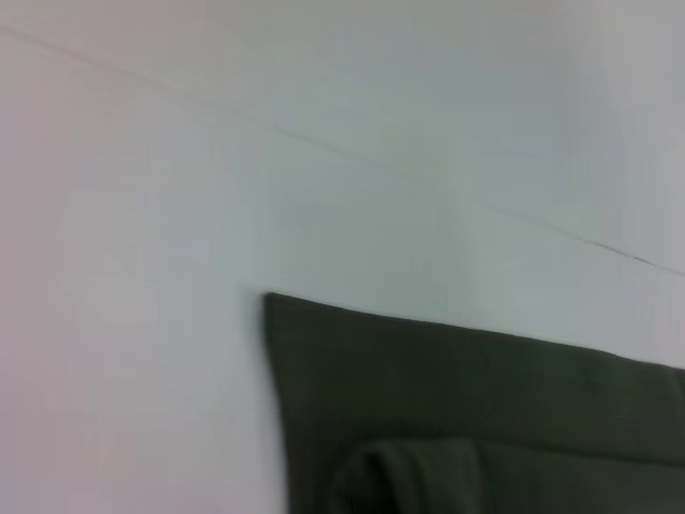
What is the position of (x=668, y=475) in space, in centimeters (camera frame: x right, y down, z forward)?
(16.1, 10.5, 31.9)

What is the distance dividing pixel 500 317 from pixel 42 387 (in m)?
0.209

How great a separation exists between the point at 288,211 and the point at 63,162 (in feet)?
0.306

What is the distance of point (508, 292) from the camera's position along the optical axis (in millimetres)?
335

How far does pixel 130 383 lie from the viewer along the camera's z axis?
0.217 metres

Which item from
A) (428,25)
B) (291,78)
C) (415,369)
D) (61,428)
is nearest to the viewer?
(61,428)

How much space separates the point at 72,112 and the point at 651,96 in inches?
19.57

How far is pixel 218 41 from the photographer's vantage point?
0.328 meters

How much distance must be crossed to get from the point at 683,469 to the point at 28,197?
32.2 centimetres

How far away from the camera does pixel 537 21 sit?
1.761 feet

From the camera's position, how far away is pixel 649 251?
428mm

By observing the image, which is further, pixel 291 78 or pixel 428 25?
pixel 428 25

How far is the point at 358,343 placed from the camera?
0.268 m

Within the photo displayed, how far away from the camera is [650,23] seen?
0.678 meters

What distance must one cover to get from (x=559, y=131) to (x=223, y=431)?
13.21 inches

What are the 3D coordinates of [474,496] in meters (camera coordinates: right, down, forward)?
(0.054, 0.092, 0.254)

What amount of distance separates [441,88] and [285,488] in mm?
274

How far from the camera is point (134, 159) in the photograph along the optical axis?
10.45 inches

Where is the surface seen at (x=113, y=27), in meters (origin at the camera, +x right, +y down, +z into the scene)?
(-0.100, -0.105, 0.298)

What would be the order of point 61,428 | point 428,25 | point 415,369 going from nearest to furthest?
point 61,428 < point 415,369 < point 428,25

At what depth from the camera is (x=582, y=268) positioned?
0.380 metres

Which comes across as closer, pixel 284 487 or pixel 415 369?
pixel 284 487
